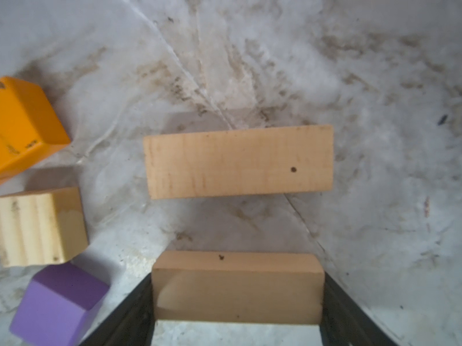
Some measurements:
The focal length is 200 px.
The gap from the gripper tips to the tan bar located at [237, 299] is around 12 mm.
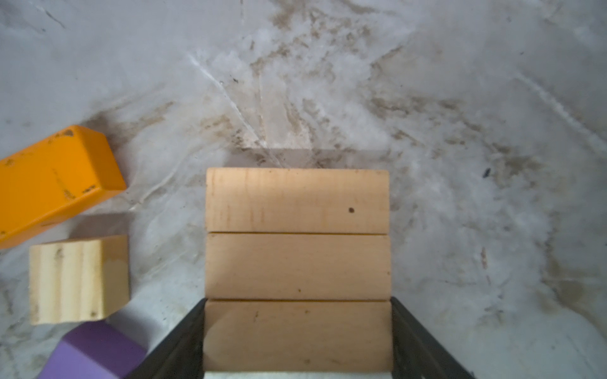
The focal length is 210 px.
The gap from the gripper tips to the yellow-orange block located at [55, 180] is around 112 mm.
